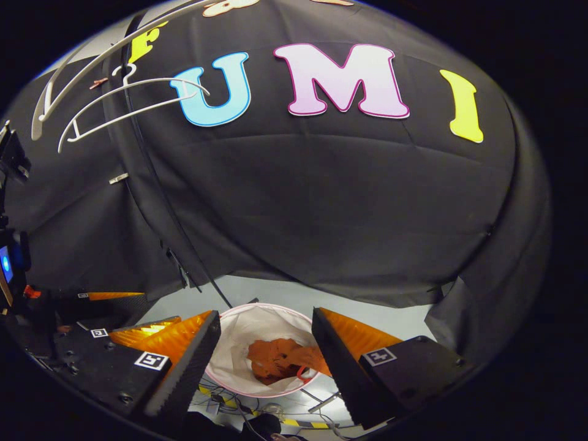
From the camera, how far is the surface at (152, 299)?
94.0 cm.
how far away is the surface at (259, 171) from the camera in this shot
61.8 cm.
Report the depth value at the surface at (295, 196).
64.9 cm.
How far is the surface at (286, 266) from me, looking through this camera?
87.5 cm.
